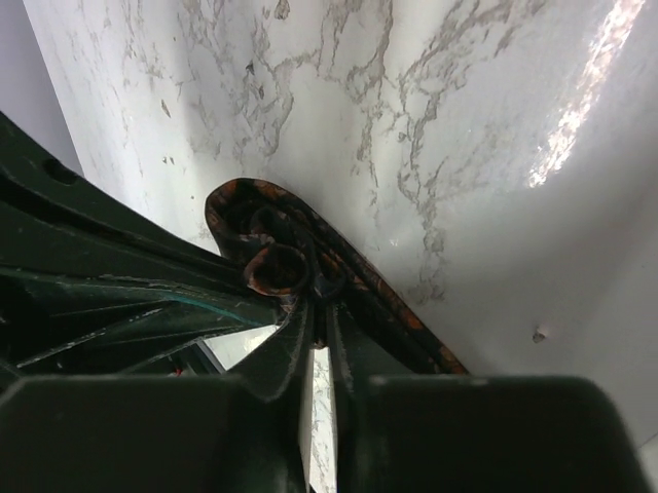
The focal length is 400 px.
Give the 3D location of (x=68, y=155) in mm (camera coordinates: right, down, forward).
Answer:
(-367, -130, 565)

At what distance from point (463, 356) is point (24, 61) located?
0.600 metres

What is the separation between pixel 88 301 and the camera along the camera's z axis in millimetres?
123

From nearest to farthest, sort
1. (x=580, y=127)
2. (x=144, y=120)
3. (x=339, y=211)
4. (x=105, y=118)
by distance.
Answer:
(x=580, y=127)
(x=339, y=211)
(x=144, y=120)
(x=105, y=118)

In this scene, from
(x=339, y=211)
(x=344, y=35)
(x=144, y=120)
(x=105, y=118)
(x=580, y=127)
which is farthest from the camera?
(x=105, y=118)

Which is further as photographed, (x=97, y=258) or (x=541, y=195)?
(x=97, y=258)

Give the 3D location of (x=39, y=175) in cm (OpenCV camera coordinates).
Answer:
(-7.7, -1.9, 10.7)

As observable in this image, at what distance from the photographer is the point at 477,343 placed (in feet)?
0.355

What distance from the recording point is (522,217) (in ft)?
0.278

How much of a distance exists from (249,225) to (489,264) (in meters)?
0.085

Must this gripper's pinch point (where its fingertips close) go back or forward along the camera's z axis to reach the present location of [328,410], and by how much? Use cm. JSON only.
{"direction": "forward", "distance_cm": 5.5}

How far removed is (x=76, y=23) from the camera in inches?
11.47

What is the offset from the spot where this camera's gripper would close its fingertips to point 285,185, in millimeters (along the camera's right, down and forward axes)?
(-14, -44, 4)

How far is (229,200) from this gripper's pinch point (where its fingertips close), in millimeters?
51

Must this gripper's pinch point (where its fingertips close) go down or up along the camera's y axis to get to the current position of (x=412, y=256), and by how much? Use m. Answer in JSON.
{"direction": "up", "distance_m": 0.018}

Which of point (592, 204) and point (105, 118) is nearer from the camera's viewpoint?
point (592, 204)

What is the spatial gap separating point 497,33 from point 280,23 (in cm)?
7.1

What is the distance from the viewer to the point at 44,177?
0.108 metres

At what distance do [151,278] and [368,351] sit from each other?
6.7 centimetres

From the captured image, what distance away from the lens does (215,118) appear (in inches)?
6.96

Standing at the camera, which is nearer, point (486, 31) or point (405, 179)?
point (486, 31)

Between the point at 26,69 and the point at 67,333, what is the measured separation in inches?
20.48

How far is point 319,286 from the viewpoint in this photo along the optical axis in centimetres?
13.1

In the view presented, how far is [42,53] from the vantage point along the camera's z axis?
0.437m

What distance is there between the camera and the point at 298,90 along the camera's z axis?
0.413 feet

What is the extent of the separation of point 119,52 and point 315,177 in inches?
7.42

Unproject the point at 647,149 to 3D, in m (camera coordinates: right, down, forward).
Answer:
(0.052, -0.016, 0.064)
